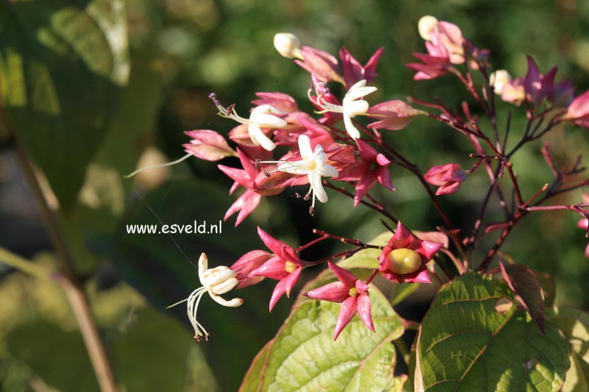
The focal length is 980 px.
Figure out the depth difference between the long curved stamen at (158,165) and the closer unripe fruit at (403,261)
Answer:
4.1 cm
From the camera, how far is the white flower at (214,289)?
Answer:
23.4 cm
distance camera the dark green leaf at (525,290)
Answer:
24.0 cm
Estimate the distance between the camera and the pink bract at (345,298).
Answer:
23.0 cm
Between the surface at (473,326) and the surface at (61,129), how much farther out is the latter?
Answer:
12.6 cm
